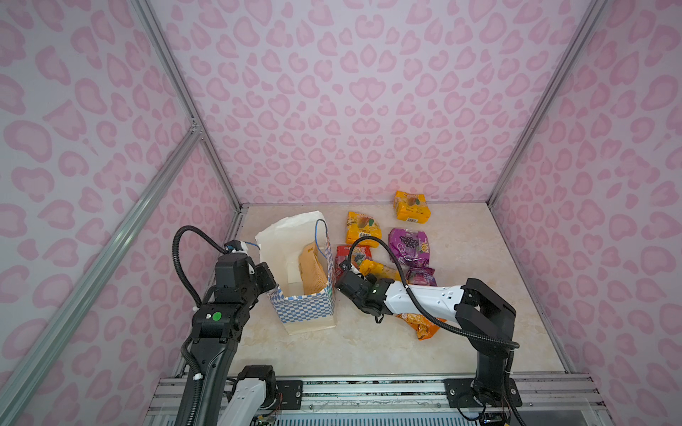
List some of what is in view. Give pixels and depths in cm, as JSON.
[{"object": "yellow snack bag", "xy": [408, 206], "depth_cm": 110.9}, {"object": "aluminium diagonal frame bar", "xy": [89, 289], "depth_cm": 53.2}, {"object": "aluminium frame post", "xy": [596, 7], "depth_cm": 70.0}, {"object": "aluminium frame rail", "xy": [144, 9], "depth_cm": 68.4}, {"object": "aluminium base rail", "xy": [430, 400], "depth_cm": 74.5}]
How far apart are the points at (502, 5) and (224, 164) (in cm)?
106.0
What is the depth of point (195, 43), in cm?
77.0
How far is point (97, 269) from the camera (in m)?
0.559
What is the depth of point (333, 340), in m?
0.851
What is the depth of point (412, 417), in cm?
71.8
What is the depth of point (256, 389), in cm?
60.8
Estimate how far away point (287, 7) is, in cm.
72.2
